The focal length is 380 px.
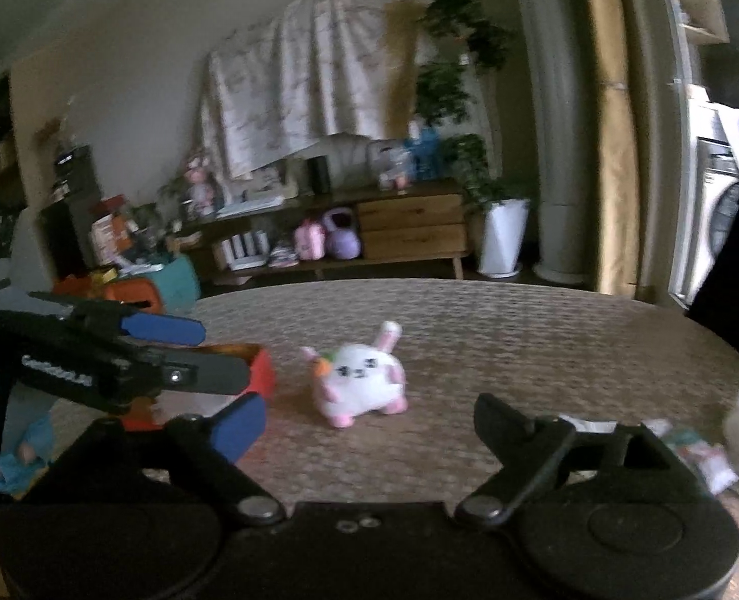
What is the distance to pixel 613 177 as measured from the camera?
1.289 meters

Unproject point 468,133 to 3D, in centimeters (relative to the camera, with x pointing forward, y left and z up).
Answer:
(175.5, -49.9, 84.9)

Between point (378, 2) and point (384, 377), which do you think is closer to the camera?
point (384, 377)

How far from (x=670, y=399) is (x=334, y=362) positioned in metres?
0.447

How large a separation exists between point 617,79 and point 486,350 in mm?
1400

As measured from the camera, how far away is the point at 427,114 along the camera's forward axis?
1.685 metres

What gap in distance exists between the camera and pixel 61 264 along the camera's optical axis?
89.71 inches

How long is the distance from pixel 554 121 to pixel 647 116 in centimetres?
44.4

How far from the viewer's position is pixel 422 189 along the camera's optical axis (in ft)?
5.993

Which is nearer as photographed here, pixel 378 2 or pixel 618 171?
pixel 618 171

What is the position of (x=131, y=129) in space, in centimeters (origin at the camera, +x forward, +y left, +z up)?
(205.6, 164.4, 119.5)

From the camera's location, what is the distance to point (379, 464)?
39.2 centimetres

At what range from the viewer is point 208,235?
6.954ft

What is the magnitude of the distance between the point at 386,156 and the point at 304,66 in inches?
26.61

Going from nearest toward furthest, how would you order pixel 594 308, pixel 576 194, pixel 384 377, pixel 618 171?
1. pixel 384 377
2. pixel 594 308
3. pixel 618 171
4. pixel 576 194

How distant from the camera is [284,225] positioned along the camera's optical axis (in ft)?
6.923

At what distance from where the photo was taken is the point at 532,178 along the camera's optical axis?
5.702ft

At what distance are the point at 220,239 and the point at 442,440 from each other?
2028 millimetres

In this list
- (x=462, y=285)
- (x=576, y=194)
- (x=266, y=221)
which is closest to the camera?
(x=462, y=285)

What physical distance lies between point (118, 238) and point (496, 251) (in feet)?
8.138

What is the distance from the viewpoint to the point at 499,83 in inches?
61.72

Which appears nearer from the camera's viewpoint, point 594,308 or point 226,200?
point 594,308

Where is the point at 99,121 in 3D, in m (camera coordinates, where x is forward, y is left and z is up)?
(2.048, 1.999, 1.335)
